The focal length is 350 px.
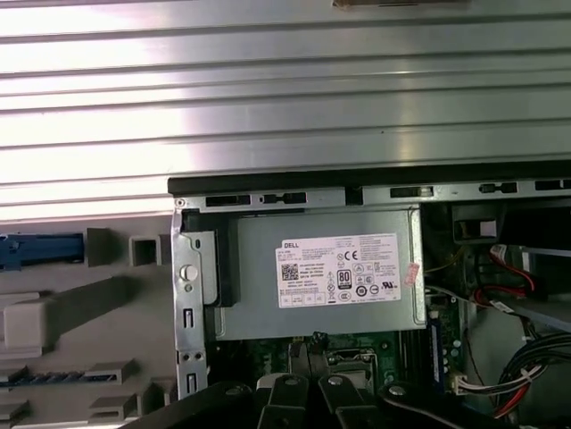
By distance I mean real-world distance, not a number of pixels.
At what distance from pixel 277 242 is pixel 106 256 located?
230 millimetres

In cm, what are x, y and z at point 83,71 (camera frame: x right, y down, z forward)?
(-21.9, -16.0, 37.9)

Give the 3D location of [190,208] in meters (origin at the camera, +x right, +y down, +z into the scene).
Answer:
(-0.057, -0.006, 0.211)

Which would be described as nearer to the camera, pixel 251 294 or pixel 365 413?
pixel 365 413

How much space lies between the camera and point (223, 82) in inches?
15.01

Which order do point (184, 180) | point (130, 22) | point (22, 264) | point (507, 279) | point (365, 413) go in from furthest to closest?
1. point (130, 22)
2. point (507, 279)
3. point (22, 264)
4. point (184, 180)
5. point (365, 413)

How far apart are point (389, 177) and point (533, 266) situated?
0.270 meters

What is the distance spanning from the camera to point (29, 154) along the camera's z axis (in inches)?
14.80

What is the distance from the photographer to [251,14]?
0.382 metres

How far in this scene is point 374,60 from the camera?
38.6 cm

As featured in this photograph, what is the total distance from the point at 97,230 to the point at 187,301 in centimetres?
19.7

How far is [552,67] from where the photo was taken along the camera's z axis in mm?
389

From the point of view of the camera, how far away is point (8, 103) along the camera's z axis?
377 millimetres

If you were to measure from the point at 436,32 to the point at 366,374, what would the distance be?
1.226 feet

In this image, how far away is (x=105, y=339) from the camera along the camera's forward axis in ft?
1.194

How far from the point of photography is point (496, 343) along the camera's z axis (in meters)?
0.370

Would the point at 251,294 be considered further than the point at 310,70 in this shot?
No

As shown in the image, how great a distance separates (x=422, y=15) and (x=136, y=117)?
1.093 feet

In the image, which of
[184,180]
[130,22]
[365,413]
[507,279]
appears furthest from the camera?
[130,22]

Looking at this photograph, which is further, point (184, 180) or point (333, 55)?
point (333, 55)

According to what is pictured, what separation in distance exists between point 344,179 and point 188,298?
116 millimetres

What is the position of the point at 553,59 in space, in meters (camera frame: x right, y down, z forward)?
(0.299, -0.177, 0.390)

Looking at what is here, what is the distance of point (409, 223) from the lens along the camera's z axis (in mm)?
222
